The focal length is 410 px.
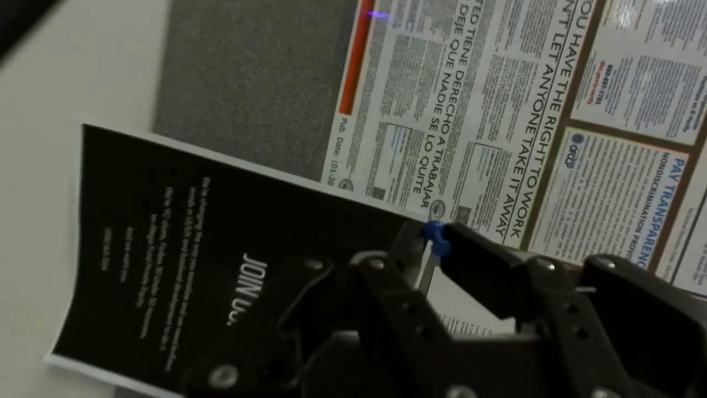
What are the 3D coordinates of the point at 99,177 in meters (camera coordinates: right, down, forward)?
(-0.198, -0.018, 0.314)

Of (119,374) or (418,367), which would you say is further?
(119,374)

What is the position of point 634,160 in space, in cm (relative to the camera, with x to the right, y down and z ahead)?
(18.4, -2.6, 26.8)

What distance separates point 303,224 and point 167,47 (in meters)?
0.172

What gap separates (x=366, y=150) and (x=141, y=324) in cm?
23.9

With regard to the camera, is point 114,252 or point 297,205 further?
point 114,252

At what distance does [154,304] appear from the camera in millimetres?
335

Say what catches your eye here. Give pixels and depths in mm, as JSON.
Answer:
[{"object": "board", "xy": [249, 72], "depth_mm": 305}, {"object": "black flyer", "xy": [182, 237], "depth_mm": 320}, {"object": "pushpin", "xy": [437, 241], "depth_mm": 162}]

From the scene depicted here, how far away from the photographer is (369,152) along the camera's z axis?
300mm

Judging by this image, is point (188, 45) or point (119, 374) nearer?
point (188, 45)

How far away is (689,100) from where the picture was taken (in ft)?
0.844

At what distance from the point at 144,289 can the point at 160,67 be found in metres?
0.179

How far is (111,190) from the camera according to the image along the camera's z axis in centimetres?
31.7

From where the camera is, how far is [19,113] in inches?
13.33

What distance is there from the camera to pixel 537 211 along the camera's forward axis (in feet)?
0.934

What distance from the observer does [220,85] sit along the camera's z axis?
310mm

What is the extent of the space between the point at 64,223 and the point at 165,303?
0.116 metres

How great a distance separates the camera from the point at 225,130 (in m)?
0.315
